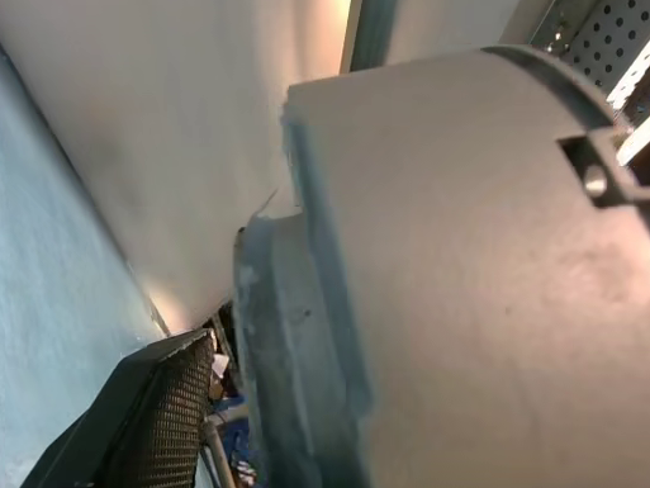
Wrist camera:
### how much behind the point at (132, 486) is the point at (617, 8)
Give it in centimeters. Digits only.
40.2

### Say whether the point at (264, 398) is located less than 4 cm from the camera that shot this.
No

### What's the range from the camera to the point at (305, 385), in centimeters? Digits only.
6.5

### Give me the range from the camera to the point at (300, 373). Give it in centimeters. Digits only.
6.6

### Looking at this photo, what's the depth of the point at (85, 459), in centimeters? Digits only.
6.2

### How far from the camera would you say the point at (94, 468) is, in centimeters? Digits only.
6.1

